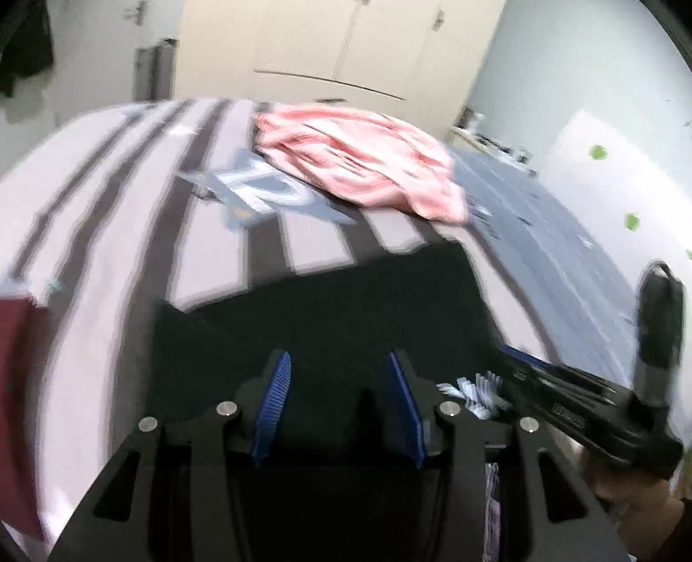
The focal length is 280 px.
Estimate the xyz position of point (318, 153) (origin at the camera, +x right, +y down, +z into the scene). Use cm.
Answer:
(-3.5, -16.6, 33.0)

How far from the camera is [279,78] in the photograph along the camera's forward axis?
1007mm

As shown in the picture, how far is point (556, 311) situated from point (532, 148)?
1.38m

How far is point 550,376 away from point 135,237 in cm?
34.2

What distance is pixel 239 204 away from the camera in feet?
0.90

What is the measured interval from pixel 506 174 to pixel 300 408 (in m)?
1.04

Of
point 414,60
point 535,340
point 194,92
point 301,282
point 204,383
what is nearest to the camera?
point 204,383

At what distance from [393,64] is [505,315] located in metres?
1.40

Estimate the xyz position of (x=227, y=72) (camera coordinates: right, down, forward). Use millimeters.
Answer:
(-535, -960, 901)

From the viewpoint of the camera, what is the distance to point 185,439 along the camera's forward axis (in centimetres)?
6.1

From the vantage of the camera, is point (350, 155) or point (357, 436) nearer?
point (357, 436)

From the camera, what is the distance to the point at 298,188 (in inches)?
12.81

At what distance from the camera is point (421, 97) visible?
48.74 inches

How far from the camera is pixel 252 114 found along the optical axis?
0.48m

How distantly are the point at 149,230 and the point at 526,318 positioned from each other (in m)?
0.42

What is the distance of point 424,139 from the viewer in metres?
0.40

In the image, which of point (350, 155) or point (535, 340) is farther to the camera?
point (350, 155)

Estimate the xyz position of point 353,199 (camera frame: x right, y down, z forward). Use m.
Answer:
(0.009, -0.098, 0.323)

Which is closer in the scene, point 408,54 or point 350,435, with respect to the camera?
point 350,435

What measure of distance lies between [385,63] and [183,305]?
4.783 ft

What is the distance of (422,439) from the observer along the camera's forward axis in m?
0.07

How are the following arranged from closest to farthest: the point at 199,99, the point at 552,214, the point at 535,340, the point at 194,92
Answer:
the point at 535,340 → the point at 199,99 → the point at 552,214 → the point at 194,92

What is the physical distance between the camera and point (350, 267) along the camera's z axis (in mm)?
214
